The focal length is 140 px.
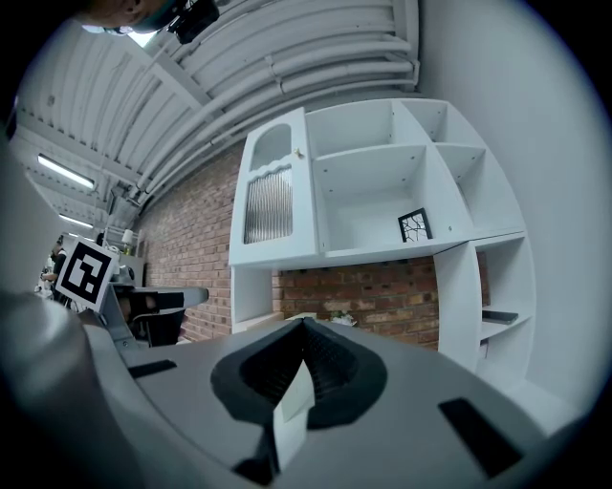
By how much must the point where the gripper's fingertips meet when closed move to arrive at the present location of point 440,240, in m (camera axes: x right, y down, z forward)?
(0.325, -0.065, 0.164)

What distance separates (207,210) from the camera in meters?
1.02

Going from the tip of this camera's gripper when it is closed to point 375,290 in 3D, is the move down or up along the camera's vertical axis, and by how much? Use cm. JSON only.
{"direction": "down", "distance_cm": 13.8}

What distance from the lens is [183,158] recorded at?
1129 mm

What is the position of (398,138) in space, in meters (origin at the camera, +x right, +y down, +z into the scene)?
(0.414, -0.484, 0.496)

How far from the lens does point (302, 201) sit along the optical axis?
37.3 cm

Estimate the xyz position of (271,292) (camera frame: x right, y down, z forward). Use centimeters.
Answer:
(-15.7, 21.3, 61.5)

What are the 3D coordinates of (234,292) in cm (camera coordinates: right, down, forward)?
(-22.5, 15.0, 41.6)

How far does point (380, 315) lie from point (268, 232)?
1.776ft

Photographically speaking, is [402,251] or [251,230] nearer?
[402,251]

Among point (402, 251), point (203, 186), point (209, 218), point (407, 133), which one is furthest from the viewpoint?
point (203, 186)

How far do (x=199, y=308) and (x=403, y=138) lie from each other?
1.51 meters

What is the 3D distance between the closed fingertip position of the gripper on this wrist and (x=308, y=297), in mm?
559

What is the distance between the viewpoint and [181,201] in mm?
1243

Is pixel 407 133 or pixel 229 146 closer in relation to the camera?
pixel 407 133

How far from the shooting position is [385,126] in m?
0.53

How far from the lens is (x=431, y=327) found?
17.32 inches

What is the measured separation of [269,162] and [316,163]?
0.19 m

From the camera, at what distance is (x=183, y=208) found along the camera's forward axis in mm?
1180

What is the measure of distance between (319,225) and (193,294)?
0.32 meters

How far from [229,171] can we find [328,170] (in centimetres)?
100.7

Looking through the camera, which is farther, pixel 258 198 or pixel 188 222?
pixel 188 222

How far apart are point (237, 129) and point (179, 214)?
1.01 metres

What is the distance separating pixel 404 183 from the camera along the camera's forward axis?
0.53 metres

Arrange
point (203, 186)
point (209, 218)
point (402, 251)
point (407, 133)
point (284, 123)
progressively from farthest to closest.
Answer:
point (203, 186) > point (209, 218) > point (284, 123) > point (407, 133) > point (402, 251)

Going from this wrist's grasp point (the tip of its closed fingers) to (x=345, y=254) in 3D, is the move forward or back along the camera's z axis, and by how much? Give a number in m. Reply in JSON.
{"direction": "forward", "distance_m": 0.229}

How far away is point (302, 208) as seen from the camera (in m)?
0.37
